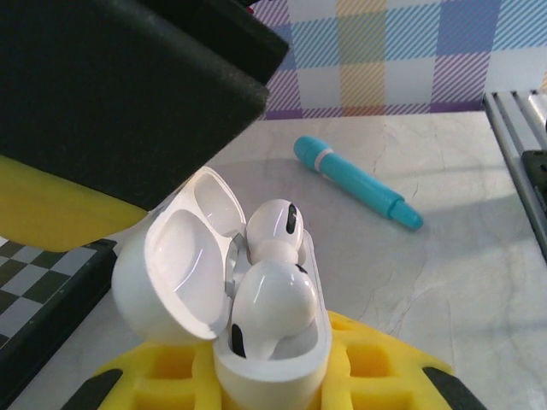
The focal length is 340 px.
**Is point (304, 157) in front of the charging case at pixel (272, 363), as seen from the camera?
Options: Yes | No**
No

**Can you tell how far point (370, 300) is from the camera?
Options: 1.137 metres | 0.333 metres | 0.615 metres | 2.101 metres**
0.333 metres

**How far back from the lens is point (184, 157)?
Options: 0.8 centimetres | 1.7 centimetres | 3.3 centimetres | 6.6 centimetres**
6.6 centimetres

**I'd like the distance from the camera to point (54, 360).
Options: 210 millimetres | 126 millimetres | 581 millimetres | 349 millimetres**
349 millimetres

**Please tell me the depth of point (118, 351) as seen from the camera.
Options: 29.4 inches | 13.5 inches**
13.5 inches

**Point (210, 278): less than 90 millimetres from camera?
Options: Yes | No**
Yes

